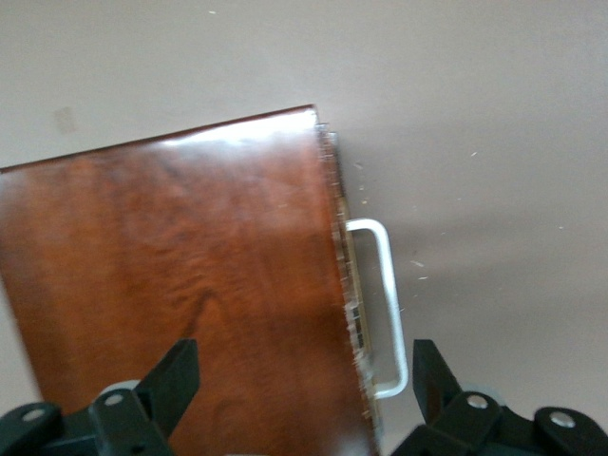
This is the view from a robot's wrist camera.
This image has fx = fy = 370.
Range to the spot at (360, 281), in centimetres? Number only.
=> 47.9
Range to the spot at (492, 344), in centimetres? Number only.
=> 48.6
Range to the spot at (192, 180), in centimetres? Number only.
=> 25.6
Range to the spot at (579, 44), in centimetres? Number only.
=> 41.4
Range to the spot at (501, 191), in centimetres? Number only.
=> 44.9
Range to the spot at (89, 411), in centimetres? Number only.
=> 10.5
